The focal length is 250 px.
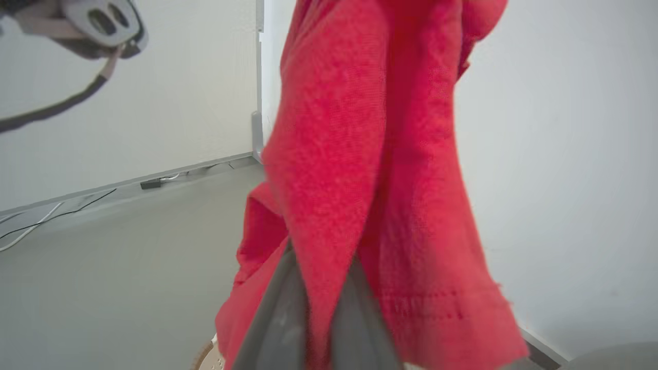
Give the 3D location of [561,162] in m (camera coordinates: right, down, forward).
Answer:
(0.391, -0.068, 0.417)

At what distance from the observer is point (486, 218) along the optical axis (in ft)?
1.758

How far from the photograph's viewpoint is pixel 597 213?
39.9 centimetres

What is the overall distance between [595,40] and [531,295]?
46.0 cm

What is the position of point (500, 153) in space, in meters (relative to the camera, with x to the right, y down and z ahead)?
(0.327, -0.095, 0.482)

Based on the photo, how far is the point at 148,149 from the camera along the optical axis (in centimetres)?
75.1

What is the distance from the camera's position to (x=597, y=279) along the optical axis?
16.55 inches

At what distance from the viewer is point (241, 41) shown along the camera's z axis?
0.786 m

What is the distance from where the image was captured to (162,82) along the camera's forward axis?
2.284 feet

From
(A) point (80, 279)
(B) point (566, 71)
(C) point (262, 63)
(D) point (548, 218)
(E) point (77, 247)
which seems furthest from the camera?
(C) point (262, 63)

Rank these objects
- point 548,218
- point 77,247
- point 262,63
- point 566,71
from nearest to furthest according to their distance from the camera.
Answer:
point 566,71 → point 548,218 → point 77,247 → point 262,63

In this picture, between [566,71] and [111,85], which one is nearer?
[566,71]

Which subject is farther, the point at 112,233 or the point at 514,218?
the point at 112,233

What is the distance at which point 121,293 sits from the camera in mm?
529

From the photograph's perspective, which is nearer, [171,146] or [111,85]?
[111,85]

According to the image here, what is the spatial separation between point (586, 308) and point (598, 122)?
334mm

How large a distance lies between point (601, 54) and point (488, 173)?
23.9 centimetres

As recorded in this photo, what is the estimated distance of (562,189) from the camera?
42.6cm

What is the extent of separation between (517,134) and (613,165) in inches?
5.69

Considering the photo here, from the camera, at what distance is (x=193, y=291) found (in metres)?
0.557

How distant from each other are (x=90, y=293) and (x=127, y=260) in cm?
9.8

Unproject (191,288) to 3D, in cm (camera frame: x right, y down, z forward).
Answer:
(-31.3, 19.4, 56.2)

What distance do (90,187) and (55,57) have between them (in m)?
0.335
